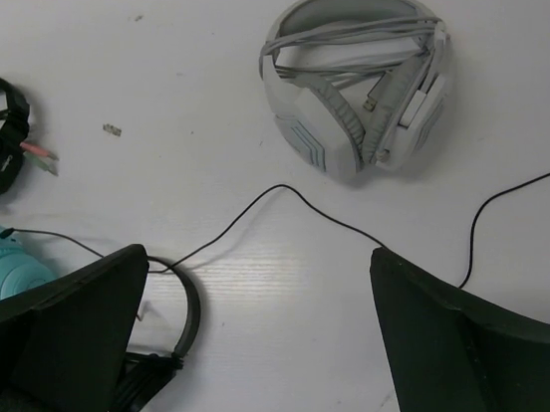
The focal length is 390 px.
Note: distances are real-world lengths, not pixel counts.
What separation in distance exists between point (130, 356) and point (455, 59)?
471 mm

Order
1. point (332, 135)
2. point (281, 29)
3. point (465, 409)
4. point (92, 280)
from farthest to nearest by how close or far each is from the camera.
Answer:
1. point (281, 29)
2. point (332, 135)
3. point (92, 280)
4. point (465, 409)

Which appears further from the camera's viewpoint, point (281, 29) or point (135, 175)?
point (135, 175)

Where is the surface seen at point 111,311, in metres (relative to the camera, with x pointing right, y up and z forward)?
(-0.049, -0.032, 0.117)

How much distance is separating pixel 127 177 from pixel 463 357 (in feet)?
1.551

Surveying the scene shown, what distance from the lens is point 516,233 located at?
38.4 cm

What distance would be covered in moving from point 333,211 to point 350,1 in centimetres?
23.2

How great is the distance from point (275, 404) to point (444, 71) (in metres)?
0.358

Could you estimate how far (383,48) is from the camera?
0.446 meters

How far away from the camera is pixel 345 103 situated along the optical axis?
1.175 feet

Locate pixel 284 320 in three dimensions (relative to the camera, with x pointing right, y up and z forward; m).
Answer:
(0.010, -0.121, 0.412)

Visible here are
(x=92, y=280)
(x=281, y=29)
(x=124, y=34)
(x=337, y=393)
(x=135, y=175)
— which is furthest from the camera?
(x=124, y=34)

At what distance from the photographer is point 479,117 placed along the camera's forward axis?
415mm

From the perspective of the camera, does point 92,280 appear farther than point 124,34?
No

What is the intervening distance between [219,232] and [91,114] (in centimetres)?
25.0

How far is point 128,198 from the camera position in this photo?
18.98 inches

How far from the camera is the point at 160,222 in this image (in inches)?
18.34

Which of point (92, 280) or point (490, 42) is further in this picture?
point (490, 42)

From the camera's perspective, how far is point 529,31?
1.388 feet

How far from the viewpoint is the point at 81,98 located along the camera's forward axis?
531mm

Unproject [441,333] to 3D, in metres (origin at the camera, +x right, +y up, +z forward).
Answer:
(0.037, -0.029, 0.088)

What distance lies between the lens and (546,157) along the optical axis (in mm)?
393

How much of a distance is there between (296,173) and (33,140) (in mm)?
373
